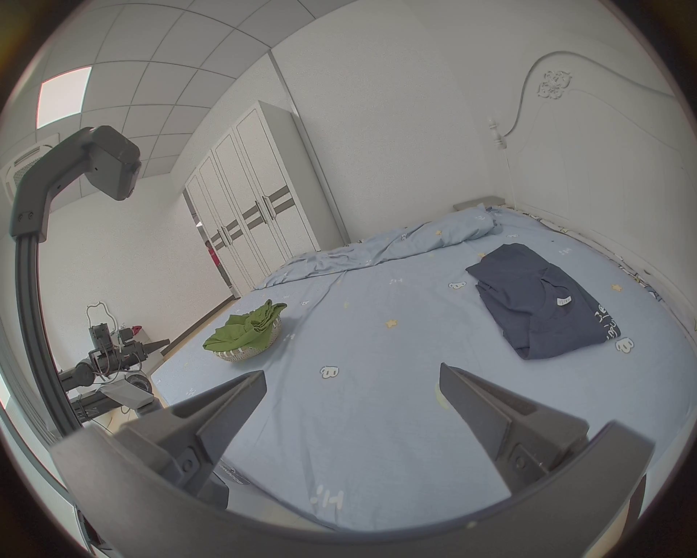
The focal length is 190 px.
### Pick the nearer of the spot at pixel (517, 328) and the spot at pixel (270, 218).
the spot at pixel (517, 328)

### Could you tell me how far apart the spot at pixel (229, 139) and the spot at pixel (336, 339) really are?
2.11 meters

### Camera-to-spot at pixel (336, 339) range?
0.51 meters

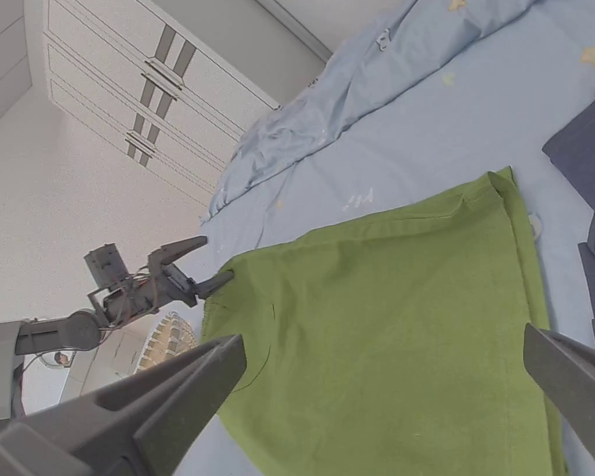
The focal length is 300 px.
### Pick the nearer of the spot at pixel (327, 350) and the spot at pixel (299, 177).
the spot at pixel (327, 350)

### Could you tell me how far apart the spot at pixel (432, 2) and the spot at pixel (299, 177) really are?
0.44 meters

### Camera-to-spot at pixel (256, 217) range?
0.77 meters

